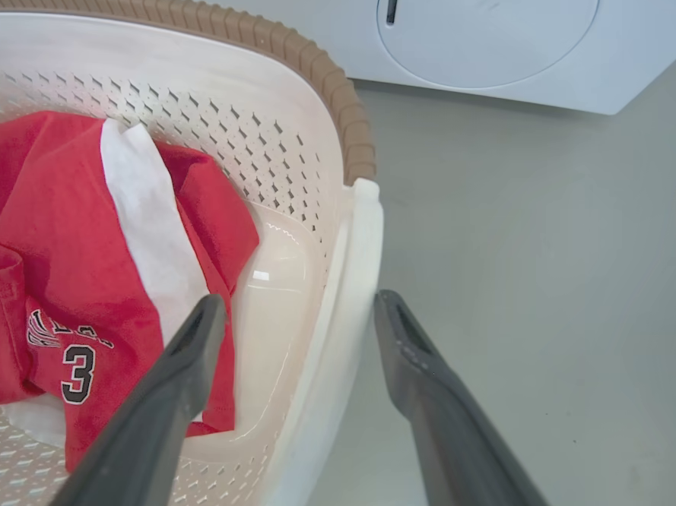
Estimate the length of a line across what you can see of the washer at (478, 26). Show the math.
Physical size ~ 10.6 cm
Edge pixels: (379, 26), (588, 26)
Apparent size = 588 - 379 = 209 px
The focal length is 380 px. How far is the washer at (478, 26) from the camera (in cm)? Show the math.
Depth = focal length * physical size / apparent size = 380 * 10.6 / 209 = 19.3 cm
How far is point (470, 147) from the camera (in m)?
0.28
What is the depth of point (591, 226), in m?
0.25
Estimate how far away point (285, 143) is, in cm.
17.5
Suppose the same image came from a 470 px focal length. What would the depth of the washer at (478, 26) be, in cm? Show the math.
Depth = focal length * physical size / apparent size = 470 * 10.6 / 209 = 23.8 cm
